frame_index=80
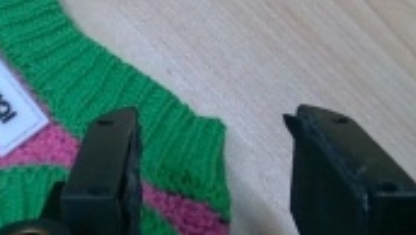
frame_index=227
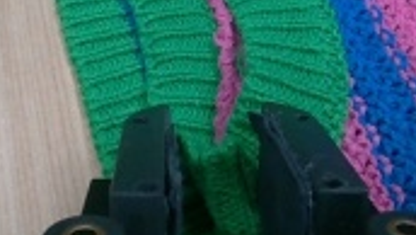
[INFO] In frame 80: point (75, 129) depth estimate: 12 centimeters
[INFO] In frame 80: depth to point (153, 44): 15 centimeters
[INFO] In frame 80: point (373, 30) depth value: 15 centimeters
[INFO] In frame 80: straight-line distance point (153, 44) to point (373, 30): 6 centimeters
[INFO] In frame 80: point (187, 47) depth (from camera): 15 centimeters
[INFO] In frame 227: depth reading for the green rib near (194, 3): 13 centimeters
